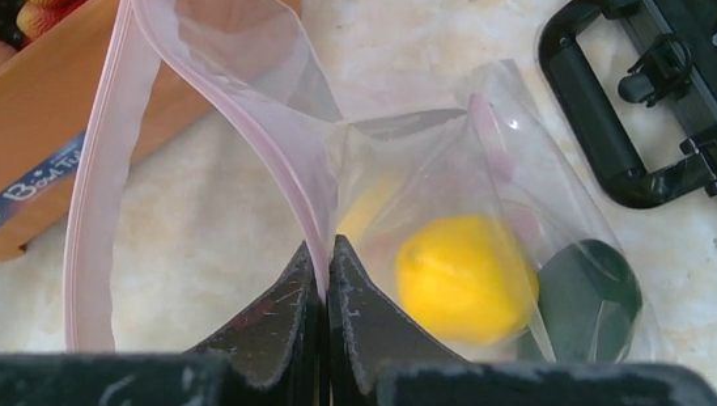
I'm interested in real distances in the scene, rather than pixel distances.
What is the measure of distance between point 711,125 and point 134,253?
0.379 m

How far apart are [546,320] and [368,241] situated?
111 mm

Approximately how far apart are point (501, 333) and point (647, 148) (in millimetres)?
153

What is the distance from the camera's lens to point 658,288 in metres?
0.334

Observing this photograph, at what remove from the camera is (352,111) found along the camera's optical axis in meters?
0.397

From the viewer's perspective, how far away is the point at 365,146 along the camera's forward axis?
1.237ft

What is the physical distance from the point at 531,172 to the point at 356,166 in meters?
0.112

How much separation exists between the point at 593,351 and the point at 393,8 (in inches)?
10.58

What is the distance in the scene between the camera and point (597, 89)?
348 mm

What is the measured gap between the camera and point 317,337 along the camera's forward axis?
10.0 cm

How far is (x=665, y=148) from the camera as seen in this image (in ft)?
1.152

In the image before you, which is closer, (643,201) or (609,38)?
(643,201)

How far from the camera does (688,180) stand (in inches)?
12.19

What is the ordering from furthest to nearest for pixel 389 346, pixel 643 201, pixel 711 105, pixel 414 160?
pixel 414 160, pixel 643 201, pixel 711 105, pixel 389 346

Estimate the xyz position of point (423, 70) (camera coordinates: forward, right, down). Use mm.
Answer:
(400, 46, -95)

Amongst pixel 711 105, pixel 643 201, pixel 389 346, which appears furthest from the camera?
pixel 643 201

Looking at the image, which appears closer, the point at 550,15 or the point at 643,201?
the point at 643,201

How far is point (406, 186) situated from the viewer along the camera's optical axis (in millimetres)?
366

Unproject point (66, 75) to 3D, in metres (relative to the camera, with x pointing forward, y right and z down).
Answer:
(0.290, -0.155, -0.068)

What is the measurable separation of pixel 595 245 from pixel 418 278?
0.356 ft

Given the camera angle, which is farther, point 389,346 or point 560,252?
point 560,252

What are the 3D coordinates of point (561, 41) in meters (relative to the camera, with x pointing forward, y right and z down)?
(0.360, 0.130, -0.104)

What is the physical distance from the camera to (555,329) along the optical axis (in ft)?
1.056
